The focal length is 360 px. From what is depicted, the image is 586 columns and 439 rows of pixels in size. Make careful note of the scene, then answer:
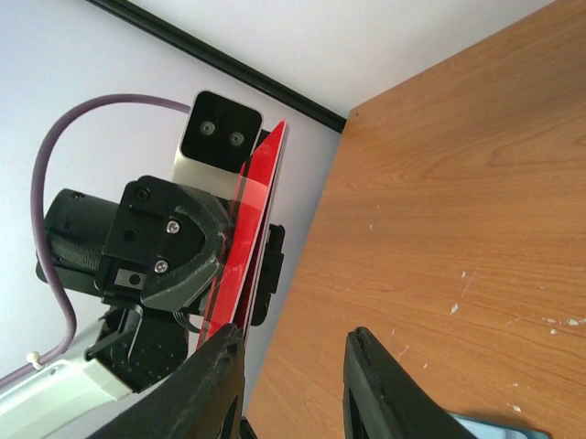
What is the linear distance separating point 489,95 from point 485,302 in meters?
0.268

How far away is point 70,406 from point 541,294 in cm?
41.6

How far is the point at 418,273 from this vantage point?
1.477 ft

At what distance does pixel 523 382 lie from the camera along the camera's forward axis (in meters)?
0.298

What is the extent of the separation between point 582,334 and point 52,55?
88.6 cm

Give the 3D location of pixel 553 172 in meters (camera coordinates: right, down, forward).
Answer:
(0.252, -0.044, 0.343)

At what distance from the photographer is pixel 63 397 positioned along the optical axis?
29.3 centimetres

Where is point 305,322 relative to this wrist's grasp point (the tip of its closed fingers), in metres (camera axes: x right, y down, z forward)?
(0.022, 0.158, 0.557)

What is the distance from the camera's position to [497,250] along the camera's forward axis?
1.198 ft

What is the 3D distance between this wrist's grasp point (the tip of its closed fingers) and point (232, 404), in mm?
23

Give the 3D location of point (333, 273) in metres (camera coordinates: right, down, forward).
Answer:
(0.072, 0.099, 0.631)

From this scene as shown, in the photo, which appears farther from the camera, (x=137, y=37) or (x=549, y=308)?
(x=137, y=37)

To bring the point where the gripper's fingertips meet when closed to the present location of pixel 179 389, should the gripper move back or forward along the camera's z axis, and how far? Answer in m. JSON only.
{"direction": "back", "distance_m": 0.036}

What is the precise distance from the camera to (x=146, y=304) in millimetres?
178

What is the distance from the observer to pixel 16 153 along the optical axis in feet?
2.140

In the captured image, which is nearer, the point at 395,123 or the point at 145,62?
the point at 395,123

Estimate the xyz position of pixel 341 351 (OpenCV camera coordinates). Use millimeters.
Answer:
(73, 198, 529)

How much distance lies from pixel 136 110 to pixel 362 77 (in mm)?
458

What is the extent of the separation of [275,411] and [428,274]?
38.9 cm

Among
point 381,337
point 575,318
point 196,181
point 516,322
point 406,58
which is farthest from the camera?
point 406,58

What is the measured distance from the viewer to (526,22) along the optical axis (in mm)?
445

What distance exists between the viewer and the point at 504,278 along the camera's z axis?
0.347 meters

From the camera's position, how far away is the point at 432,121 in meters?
0.541

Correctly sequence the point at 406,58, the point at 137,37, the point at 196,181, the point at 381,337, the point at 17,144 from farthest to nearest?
the point at 137,37, the point at 17,144, the point at 406,58, the point at 381,337, the point at 196,181

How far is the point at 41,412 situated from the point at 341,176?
597 mm

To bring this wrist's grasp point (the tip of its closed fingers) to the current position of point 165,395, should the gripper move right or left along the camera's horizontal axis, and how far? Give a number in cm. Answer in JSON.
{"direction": "left", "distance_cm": 2.2}

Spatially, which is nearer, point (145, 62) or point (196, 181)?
point (196, 181)
